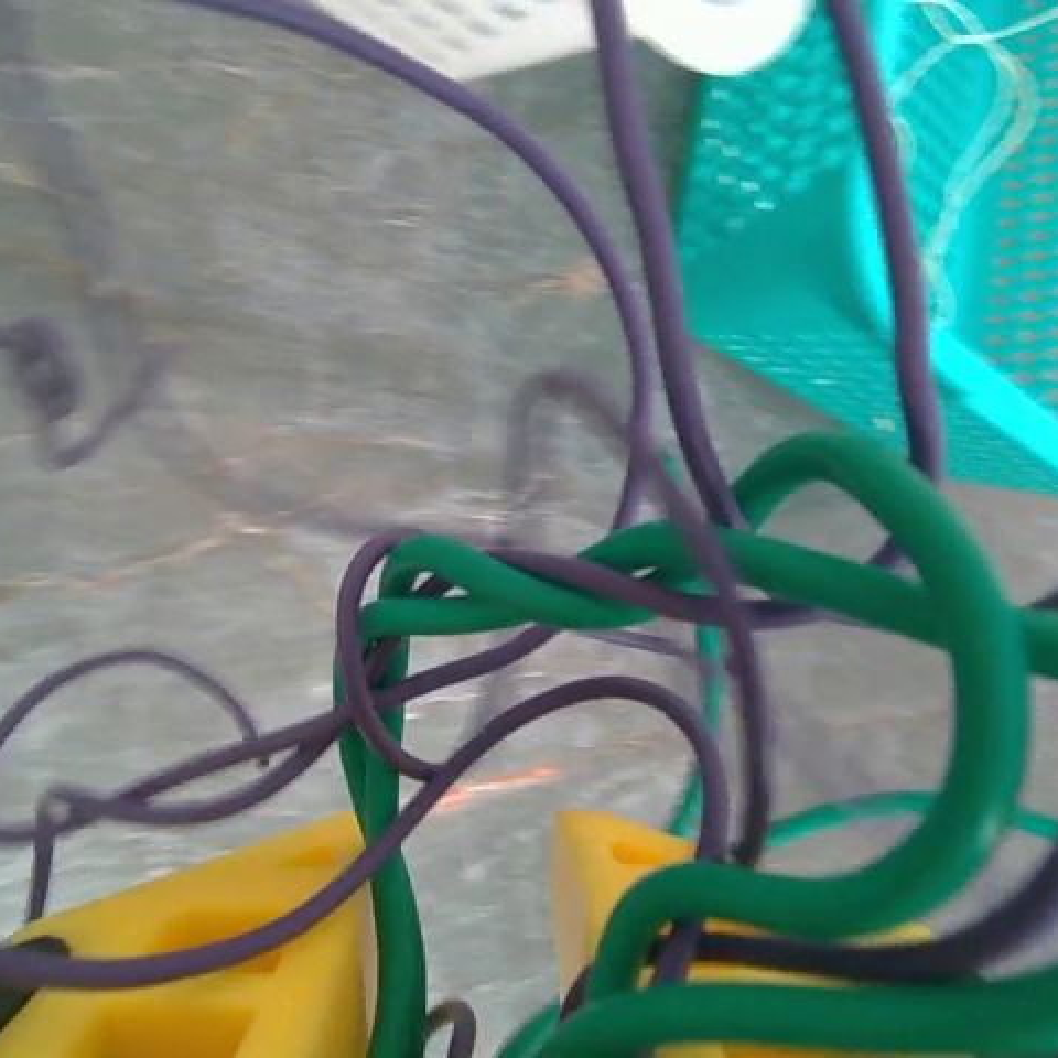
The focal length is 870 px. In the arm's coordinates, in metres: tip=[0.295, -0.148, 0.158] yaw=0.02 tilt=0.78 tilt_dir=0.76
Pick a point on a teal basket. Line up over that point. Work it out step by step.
Teal basket: pixel (1052, 285)
Going straight down, the gripper lands at: (127, 698)
Error right in the image ≈ 0.401 m
Error up in the image ≈ 0.157 m
Image right, in the arm's axes = (cos(yaw), sin(yaw)) = (cos(0.02), sin(0.02)) = (1.000, 0.020)
Image up, in the arm's axes = (-sin(yaw), cos(yaw)) = (-0.020, 1.000)
Move = error right × image right + error up × image up = 0.401 × (1.000, 0.020) + 0.157 × (-0.020, 1.000) = (0.398, 0.165) m
New position = tip + move = (0.295, -0.148) + (0.398, 0.165) = (0.693, 0.017) m
Distance to move = √(0.398² + 0.165²) = 0.431 m
Already lined up (within 0.02 m)? 0.431 ≥ 0.02, so no
